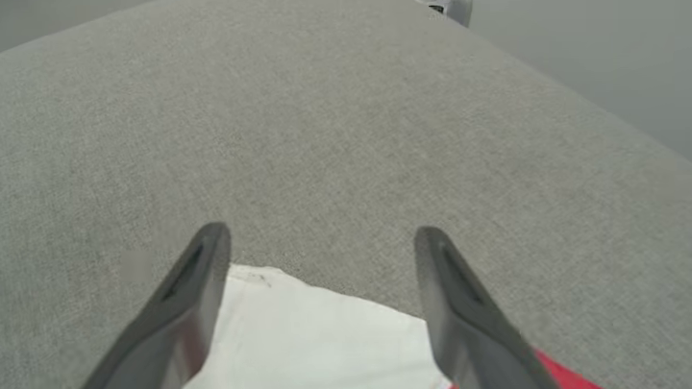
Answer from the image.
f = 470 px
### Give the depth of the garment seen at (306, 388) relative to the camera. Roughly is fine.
about 0.19 meters

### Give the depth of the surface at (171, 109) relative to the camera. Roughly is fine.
about 0.32 meters

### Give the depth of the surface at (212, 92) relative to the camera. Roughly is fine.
about 0.33 meters

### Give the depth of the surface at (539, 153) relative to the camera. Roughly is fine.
about 0.28 meters

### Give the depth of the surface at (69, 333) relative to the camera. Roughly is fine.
about 0.21 meters

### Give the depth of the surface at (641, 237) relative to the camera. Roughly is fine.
about 0.24 meters

